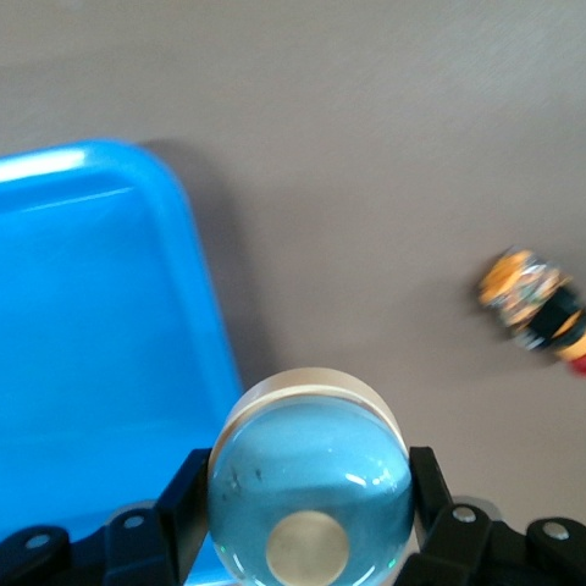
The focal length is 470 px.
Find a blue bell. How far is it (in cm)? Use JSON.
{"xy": [310, 480], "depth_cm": 11.8}
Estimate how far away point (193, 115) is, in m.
0.236
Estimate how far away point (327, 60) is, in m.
0.232
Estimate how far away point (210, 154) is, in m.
0.242
